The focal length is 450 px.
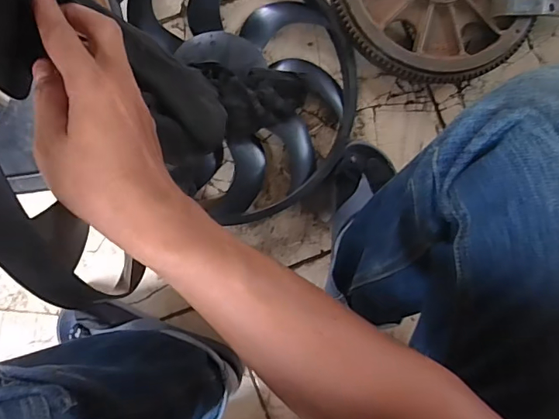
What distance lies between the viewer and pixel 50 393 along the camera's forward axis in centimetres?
28.6

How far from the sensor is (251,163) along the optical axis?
0.648 meters

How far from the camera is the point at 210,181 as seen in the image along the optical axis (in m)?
0.650

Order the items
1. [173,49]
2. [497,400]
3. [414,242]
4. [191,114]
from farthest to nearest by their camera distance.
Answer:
1. [173,49]
2. [191,114]
3. [414,242]
4. [497,400]

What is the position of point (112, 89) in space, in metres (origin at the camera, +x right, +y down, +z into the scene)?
(-0.093, -0.068, 0.243)

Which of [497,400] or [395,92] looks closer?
[497,400]

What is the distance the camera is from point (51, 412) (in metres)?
0.281

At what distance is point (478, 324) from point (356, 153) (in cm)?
37.1

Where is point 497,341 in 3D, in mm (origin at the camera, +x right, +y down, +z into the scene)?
(136, 81, 299)

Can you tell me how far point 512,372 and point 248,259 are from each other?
7.16 inches

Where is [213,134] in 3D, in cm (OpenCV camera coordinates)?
(-8.0, -9.2, 53.5)

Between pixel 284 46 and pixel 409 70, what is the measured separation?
185 millimetres

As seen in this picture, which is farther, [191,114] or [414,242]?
[191,114]

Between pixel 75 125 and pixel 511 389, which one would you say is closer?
pixel 75 125

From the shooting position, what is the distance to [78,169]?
0.762 ft

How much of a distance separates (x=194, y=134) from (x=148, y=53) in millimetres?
128

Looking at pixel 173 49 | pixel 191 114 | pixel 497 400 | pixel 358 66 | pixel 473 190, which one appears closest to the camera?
pixel 473 190

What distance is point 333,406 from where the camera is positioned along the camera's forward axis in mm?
265

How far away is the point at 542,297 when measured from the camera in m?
0.268

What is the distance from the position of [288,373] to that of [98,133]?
17.1cm

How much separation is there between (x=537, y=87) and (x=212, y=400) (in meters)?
0.436

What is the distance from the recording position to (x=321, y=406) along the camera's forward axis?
0.878 feet

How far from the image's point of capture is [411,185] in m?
0.372
